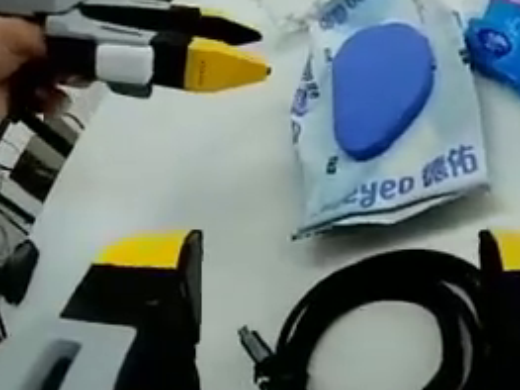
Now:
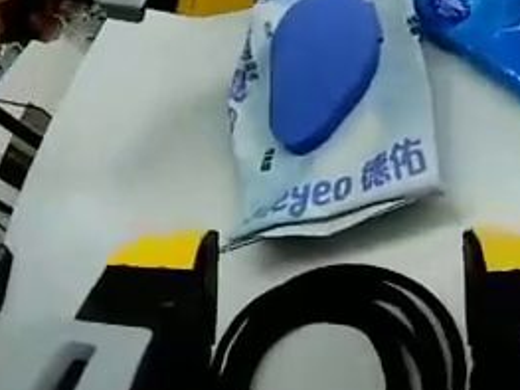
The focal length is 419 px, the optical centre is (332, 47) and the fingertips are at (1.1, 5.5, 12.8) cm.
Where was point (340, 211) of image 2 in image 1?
[405, 203]
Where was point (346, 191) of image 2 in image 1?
[410, 187]
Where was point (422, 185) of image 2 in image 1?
[474, 181]
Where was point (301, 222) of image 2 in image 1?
[370, 212]
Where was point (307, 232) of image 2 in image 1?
[375, 221]
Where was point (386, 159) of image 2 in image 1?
[444, 161]
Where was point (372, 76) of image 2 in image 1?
[427, 96]
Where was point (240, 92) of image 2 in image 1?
[302, 108]
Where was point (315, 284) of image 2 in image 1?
[376, 267]
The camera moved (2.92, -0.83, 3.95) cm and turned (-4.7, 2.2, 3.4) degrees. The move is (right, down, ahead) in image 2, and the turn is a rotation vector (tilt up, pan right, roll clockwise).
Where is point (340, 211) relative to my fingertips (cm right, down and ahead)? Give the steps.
Same point in image 1: (405, 203)
Lens distortion: too large to triangulate
Depth ≈ 16.6 cm
Right of the camera ≈ 0.3 cm
Down from the camera ≈ 6.9 cm
From the fingertips = (right, down, depth) − fingertips = (0.3, 6.9, 16.6) − (1.1, 5.5, 12.8) = (-0.8, 1.4, 3.8) cm
Is that point where the fingertips would close? no
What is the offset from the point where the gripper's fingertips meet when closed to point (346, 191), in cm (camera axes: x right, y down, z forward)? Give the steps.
Same point in image 1: (410, 187)
Lens distortion: small
Corrected for the turn = (410, 187) rotated by (4.7, -2.2, -3.4) degrees = (399, 145)
Parallax in x = 399 − 346 = 53 px
Pixels from centre = 399 − 332 = 67 px
Depth = (focal length × move right − pixels from centre × move ahead) ÷ parallax = (419 × 2.92 − 67 × 3.95) ÷ 53 = (1223.48 − 264.65) ÷ 53 = 958.83 ÷ 53 = 18.1 cm
Right of the camera ≈ 0.7 cm
Down from the camera ≈ 6.4 cm
From the fingertips = (right, down, depth) − fingertips = (0.7, 6.4, 18.1) − (1.1, 5.5, 12.8) = (-0.4, 0.9, 5.3) cm
Is that point where the fingertips would close? no
